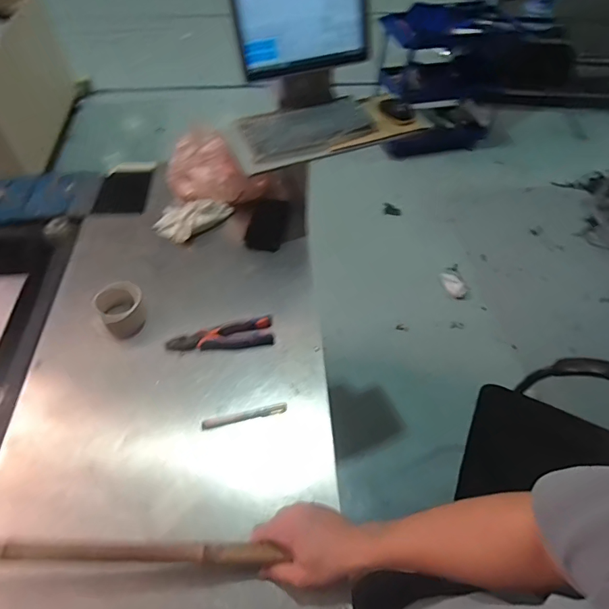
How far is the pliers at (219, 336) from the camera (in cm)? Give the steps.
Edge pixels: (165, 348), (272, 333)
True span parallel to the image plane ≈ 19.9 cm
Span in the image = √((272 − 165)² + (348 − 333)²) = 108 px
Focal length ≈ 440 px
Distance from the camera = focal length × true span / span in the image = 440 × 19.9 / 108 = 81.1 cm
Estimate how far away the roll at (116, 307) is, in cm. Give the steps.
Edge pixels: (110, 284), (134, 335)
True span parallel to the image plane ≈ 10.3 cm
Span in the image = √((134 − 110)² + (335 − 284)²) = 56 px
Distance from the camera = focal length × true span / span in the image = 440 × 10.3 / 56 = 80.9 cm
